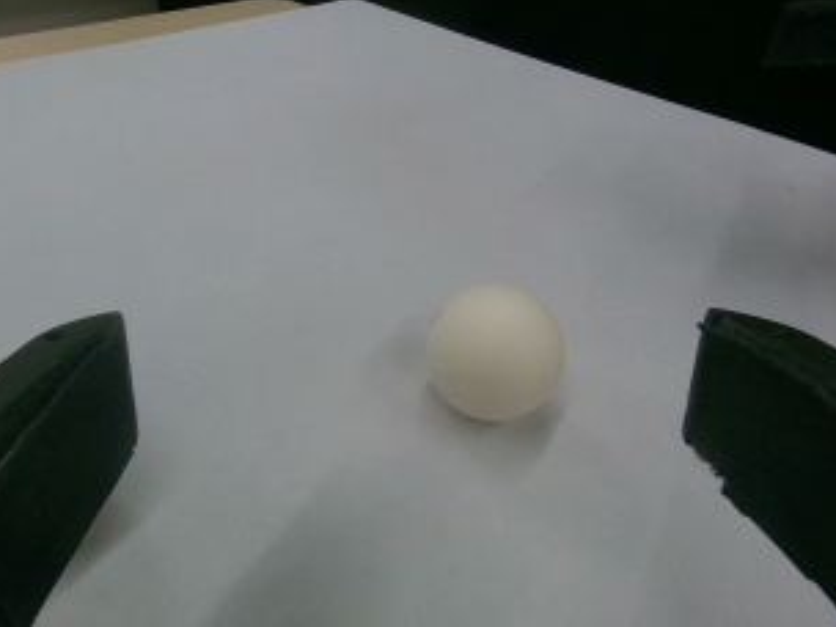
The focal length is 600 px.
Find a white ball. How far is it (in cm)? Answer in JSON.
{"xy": [496, 342], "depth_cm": 16.2}
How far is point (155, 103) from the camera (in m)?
0.328
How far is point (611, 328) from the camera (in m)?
0.227
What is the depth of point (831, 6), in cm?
22.8
